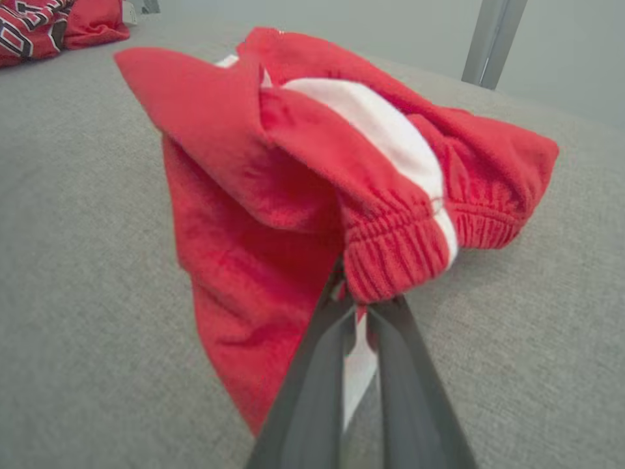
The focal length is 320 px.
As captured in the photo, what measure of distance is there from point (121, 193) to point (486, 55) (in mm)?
647

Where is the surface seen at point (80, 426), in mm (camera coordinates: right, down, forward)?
(-92, 77, 135)

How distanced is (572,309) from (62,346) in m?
0.24

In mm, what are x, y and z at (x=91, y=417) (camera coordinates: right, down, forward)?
(-89, 74, 136)

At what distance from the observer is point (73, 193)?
0.22 metres

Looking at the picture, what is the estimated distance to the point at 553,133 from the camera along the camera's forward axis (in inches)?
9.74

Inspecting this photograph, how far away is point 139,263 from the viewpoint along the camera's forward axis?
0.18 m

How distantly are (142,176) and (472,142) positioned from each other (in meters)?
0.20

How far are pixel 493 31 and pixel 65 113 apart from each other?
0.64 metres

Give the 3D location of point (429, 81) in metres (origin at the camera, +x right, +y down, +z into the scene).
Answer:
(0.123, -0.162, 0.326)

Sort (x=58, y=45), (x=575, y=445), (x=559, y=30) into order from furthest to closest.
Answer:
(x=559, y=30) > (x=58, y=45) > (x=575, y=445)

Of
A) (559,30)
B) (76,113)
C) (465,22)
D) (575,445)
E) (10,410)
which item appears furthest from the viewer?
(465,22)

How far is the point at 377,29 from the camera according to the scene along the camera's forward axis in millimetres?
655

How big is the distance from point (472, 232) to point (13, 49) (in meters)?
0.48

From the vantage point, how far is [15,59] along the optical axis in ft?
1.20

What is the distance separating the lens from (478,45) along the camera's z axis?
0.56 meters

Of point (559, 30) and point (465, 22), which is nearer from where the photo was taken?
point (559, 30)

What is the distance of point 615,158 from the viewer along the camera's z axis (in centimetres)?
22.1

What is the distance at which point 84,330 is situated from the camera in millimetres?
159

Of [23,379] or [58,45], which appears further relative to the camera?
[58,45]

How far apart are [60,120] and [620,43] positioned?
0.73m

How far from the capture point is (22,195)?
0.727 ft

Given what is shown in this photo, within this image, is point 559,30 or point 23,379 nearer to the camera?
point 23,379
